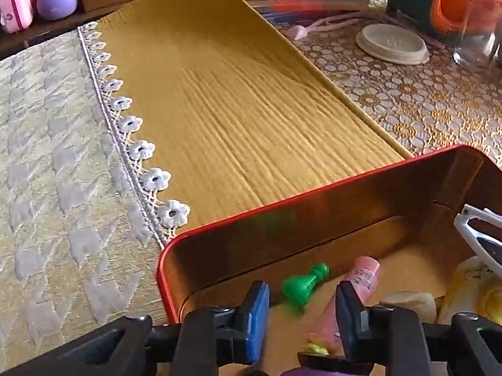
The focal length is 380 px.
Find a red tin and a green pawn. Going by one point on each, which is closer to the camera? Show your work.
Red tin: pixel (224, 223), depth ≈ 15.4 cm
Green pawn: pixel (303, 285), depth ≈ 19.5 cm
Comparison: 15.4 < 19.5
Answer: red tin
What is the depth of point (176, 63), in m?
0.347
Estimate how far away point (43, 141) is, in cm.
26.6
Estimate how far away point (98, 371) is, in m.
0.062
